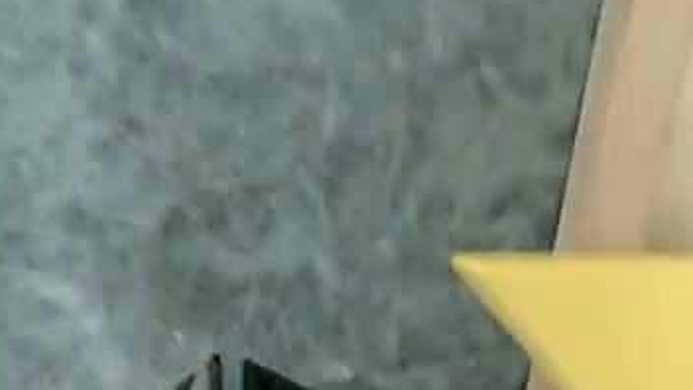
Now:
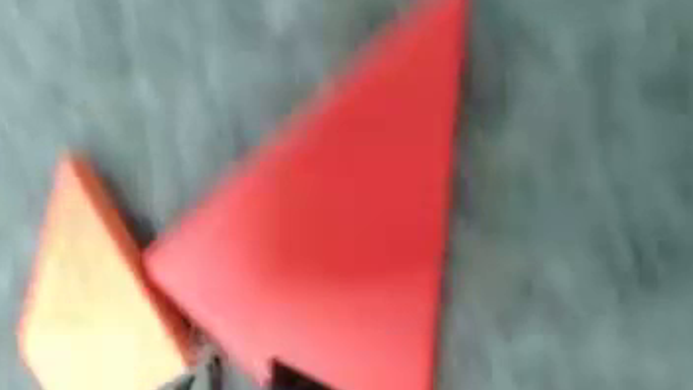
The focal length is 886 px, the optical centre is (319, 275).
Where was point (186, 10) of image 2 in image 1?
out of view
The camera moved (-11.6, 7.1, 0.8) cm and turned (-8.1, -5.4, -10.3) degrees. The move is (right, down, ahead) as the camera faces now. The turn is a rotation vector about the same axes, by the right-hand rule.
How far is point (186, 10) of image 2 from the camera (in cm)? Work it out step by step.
In image 1: out of view, so can't triangulate
Depth ≈ 14.3 cm
